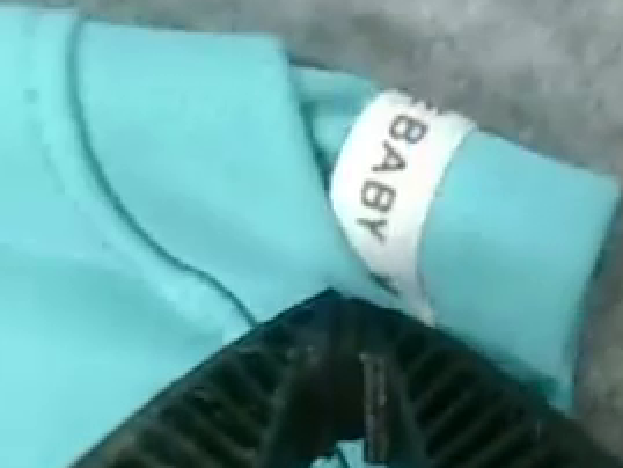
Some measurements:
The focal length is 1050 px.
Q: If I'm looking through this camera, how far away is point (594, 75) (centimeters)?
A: Close to 10.8 cm.
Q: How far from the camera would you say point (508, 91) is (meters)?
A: It's roughly 0.110 m from the lens.
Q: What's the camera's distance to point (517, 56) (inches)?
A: It's roughly 4.2 in from the lens.
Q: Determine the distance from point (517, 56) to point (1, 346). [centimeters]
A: Roughly 6.7 cm.
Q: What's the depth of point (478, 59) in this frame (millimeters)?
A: Estimated at 109 mm.
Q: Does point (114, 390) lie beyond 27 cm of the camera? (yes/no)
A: no
